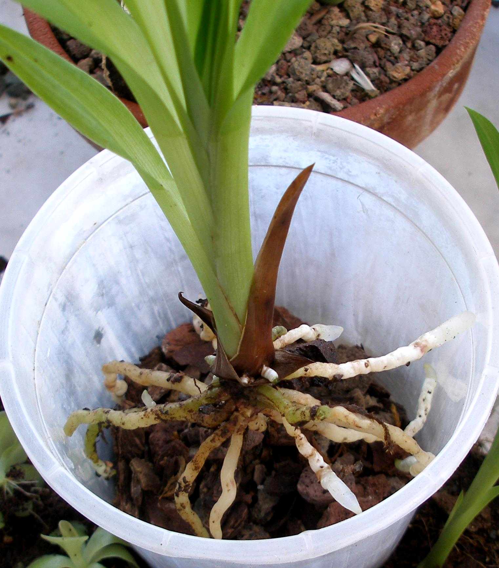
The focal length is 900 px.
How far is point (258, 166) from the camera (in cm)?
28.9
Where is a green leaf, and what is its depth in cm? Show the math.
Position in the image: (69, 540)
Endpoints: (41, 534), (82, 555)
Size in pixels = √((82 − 41)² + (555 − 534)²) = 46 px
Physical size ≈ 1.4 cm
Distance from the camera = focal length × physical size / size in pixels = 900 × 1.4 / 46 = 27.4 cm
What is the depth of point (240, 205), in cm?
20.8
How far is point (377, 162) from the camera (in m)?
0.273
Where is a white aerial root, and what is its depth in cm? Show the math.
Position in the image: (393, 356)
Endpoints: (285, 378), (473, 322)
Size in pixels = √((473 − 285)² + (378 − 322)²) = 196 px
Physical size ≈ 5.3 cm
Distance from the camera = focal length × physical size / size in pixels = 900 × 5.3 / 196 = 24.3 cm
